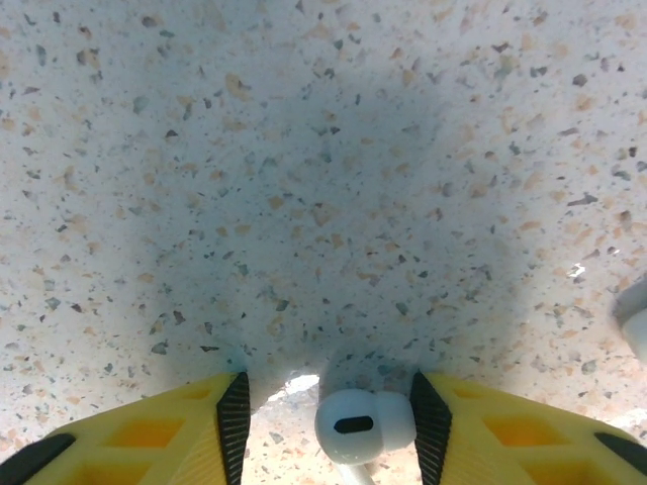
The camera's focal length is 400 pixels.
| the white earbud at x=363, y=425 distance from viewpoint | 0.082 m |
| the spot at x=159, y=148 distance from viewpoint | 0.080 m |
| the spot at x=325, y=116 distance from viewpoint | 0.076 m |
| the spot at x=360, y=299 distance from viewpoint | 0.086 m |
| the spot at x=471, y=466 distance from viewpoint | 0.058 m |
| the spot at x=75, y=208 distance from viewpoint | 0.084 m |
